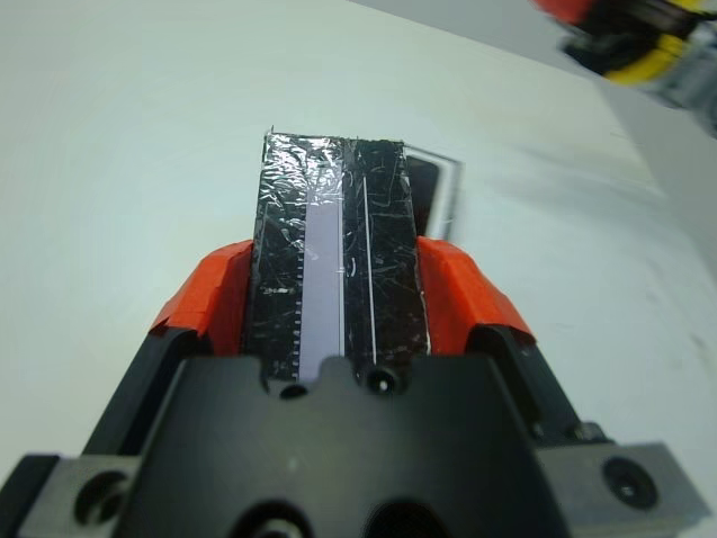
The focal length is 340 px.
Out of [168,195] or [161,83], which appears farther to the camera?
[161,83]

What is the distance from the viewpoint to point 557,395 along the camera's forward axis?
0.065 meters

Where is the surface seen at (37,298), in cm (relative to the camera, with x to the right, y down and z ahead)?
(-13.8, 1.3, 13.6)

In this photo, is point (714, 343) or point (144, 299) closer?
point (144, 299)

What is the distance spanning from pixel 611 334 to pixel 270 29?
1.801ft

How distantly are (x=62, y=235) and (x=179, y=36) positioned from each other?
365 mm

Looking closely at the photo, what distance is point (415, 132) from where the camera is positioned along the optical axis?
322 mm

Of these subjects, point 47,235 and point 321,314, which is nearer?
point 321,314

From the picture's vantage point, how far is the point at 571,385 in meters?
0.158

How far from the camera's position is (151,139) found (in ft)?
0.776

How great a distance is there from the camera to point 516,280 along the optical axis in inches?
7.93

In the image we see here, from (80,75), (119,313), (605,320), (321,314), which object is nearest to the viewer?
(321,314)

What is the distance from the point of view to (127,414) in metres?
0.057

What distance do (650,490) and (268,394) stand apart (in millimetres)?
57

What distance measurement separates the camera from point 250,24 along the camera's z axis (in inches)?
19.35

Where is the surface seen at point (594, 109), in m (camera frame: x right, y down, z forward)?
(0.318, -0.214, 0.480)

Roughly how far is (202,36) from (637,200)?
50.2 centimetres

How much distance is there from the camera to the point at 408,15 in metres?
0.688

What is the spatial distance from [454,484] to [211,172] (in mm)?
228

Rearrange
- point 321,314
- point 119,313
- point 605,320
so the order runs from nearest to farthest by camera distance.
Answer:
point 321,314
point 119,313
point 605,320

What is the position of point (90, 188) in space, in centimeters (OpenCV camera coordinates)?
(-15.6, -4.7, 18.9)

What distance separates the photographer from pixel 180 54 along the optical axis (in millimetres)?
360

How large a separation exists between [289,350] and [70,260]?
0.435ft
